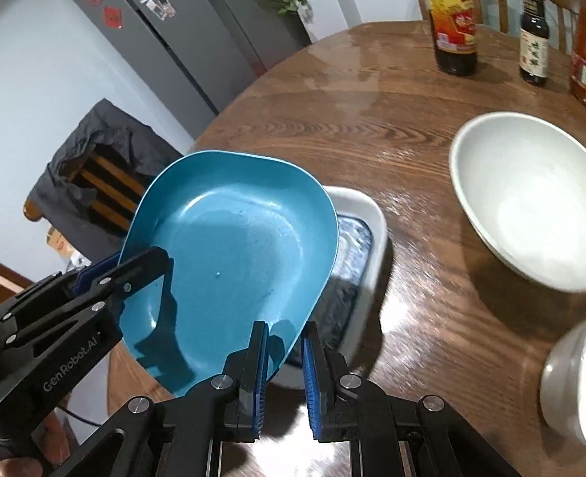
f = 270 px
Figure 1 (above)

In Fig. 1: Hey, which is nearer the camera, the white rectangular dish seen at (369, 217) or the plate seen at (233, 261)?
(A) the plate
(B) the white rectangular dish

(A) the plate

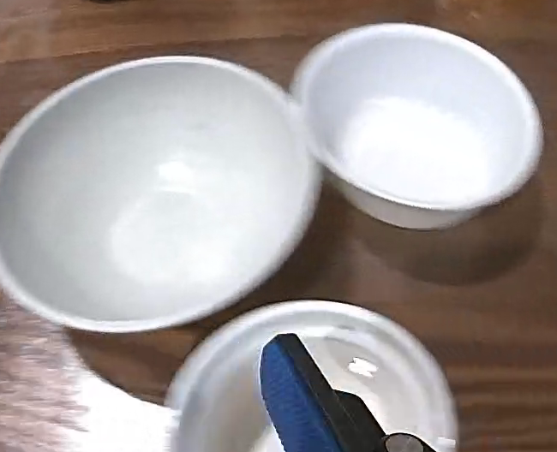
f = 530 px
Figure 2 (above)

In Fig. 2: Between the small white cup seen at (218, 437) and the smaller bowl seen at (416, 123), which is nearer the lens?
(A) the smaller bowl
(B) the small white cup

(B) the small white cup

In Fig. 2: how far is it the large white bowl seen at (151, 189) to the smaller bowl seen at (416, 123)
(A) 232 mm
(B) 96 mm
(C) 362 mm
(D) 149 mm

(D) 149 mm

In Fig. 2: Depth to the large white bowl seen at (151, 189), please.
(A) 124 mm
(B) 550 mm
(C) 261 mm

(C) 261 mm

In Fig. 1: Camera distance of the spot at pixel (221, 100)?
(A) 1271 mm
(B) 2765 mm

(A) 1271 mm

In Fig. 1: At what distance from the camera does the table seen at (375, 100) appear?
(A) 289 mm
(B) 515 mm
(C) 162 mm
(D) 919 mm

(A) 289 mm

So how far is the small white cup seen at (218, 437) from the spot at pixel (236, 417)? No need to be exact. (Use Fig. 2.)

13 mm

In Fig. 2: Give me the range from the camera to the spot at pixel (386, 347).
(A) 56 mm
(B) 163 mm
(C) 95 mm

(B) 163 mm

